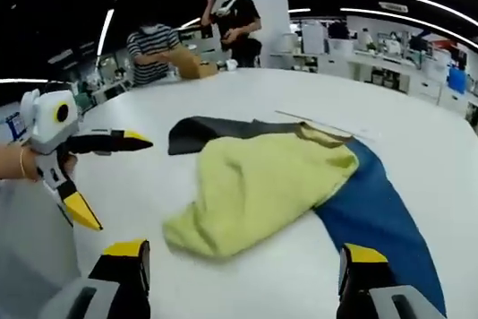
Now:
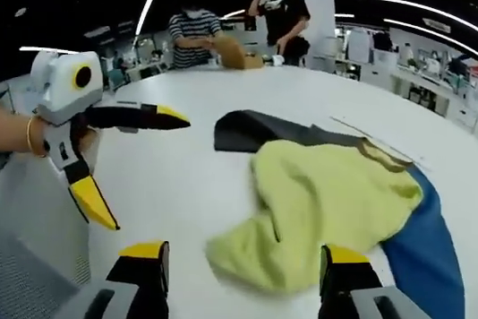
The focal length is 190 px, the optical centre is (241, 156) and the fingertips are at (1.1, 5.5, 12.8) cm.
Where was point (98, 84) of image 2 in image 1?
[74, 117]
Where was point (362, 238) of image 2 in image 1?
[291, 206]
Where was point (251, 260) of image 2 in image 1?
[194, 235]
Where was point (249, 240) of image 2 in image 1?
[193, 220]
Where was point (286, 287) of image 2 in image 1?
[222, 252]
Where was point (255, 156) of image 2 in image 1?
[199, 154]
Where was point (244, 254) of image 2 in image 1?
[189, 230]
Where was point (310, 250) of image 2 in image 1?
[240, 222]
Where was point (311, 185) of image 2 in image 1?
[245, 170]
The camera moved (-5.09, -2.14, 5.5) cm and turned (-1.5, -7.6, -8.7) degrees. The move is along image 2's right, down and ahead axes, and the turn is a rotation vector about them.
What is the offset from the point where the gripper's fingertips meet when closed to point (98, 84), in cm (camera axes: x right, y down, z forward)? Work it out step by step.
Same point in image 1: (74, 117)
Lens distortion: too large to triangulate
Estimated depth ~ 15.1 cm
Right of the camera ~ -15.4 cm
Down from the camera ~ -7.8 cm
Offset = (right, down, depth) - fingertips = (-15.4, -7.8, 15.1) - (1.1, 5.5, 12.8) = (-16.5, -13.3, 2.3) cm
Would closing now pinch that exact spot? no
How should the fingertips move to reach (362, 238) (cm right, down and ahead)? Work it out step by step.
Same point in image 1: (291, 206)
Lens distortion: too large to triangulate
Estimated depth ~ 15.7 cm
Right of the camera ~ 12.8 cm
Down from the camera ~ 8.7 cm
Offset = (right, down, depth) - fingertips = (12.8, 8.7, 15.7) - (1.1, 5.5, 12.8) = (11.7, 3.2, 2.9) cm
Would closing now pinch that exact spot? no
